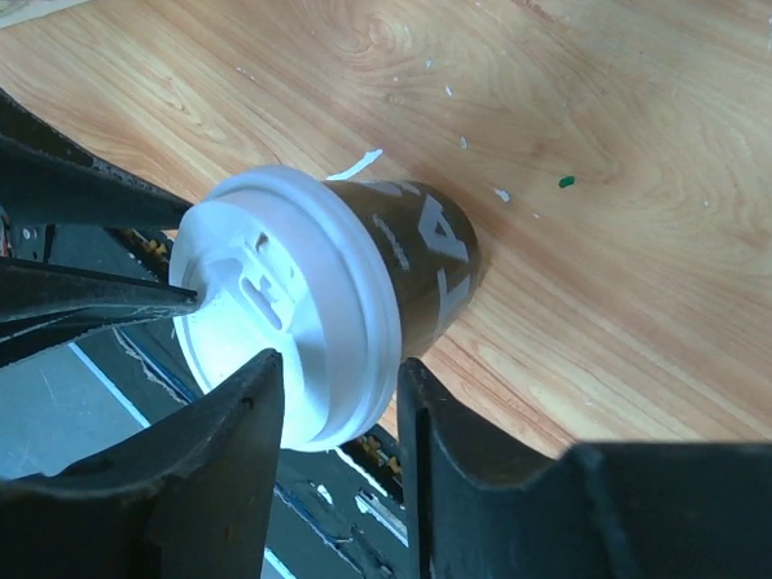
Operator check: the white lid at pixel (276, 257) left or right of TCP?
Horizontally, the white lid at pixel (276, 257) is offset from the gripper to the left.

